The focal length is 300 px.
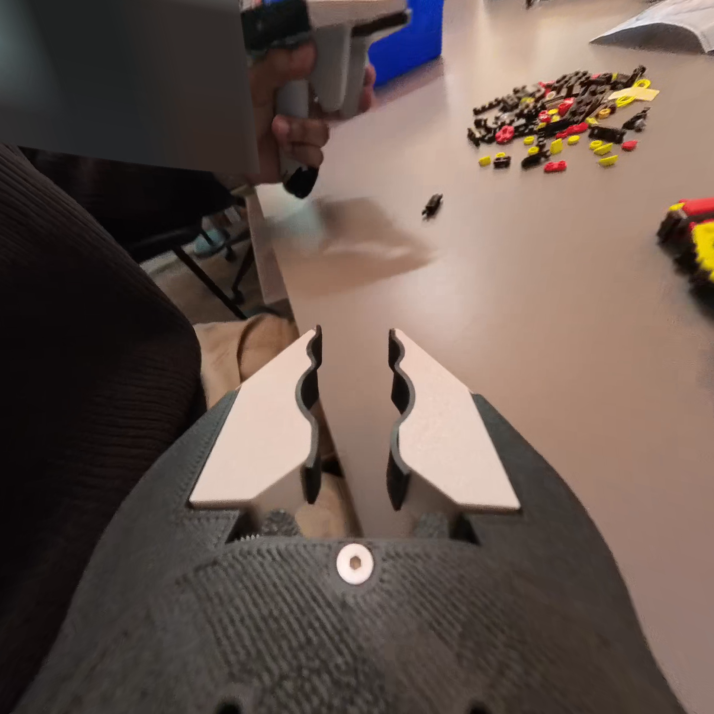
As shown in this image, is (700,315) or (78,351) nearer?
(700,315)

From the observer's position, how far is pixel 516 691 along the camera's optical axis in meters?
0.038

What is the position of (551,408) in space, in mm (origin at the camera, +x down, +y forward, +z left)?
(26, 152, -99)

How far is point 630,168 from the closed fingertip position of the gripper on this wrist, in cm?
25.1

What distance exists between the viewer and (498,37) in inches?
17.15

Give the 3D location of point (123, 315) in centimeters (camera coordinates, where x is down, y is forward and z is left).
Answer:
(-3.1, 22.4, 17.4)

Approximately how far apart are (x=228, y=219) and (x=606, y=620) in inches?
88.09

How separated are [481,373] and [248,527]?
148mm

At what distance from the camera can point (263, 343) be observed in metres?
0.316

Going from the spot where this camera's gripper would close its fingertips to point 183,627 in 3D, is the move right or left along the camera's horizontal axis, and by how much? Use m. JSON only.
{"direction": "left", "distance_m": 0.025}

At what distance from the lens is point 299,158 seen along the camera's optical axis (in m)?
0.275

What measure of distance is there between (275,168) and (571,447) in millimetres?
329

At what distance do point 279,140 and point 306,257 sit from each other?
97 millimetres

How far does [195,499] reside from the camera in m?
0.063

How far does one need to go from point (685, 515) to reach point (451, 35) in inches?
27.80

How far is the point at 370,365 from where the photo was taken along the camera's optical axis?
7.86 inches

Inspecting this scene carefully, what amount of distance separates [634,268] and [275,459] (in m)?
0.229

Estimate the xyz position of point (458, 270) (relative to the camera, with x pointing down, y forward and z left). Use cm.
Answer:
(-6.4, 22.1, -7.5)

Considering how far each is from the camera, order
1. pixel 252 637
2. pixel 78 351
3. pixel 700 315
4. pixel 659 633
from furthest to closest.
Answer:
pixel 78 351
pixel 700 315
pixel 659 633
pixel 252 637

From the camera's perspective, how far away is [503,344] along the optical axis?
17.9cm

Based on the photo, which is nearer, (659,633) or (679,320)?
(659,633)

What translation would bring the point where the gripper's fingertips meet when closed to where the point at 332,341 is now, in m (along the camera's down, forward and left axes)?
(0.003, 0.069, 0.018)

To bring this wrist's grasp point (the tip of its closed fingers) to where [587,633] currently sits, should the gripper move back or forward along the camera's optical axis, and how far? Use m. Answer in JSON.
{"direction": "back", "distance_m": 0.110}

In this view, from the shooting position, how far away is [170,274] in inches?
72.27

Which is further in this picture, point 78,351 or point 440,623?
point 78,351

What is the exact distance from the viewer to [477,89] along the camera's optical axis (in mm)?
367

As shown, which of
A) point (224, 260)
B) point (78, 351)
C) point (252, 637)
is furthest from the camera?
point (224, 260)
